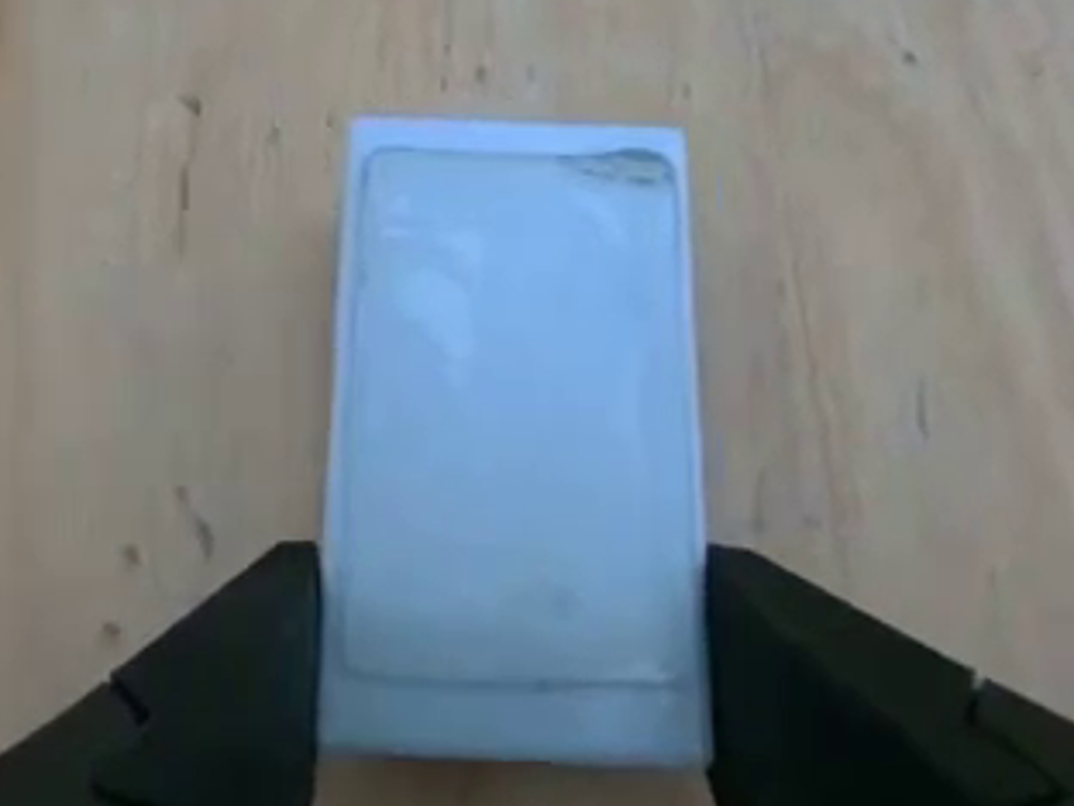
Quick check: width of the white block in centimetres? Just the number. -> 3.3
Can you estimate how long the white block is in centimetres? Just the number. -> 5.9
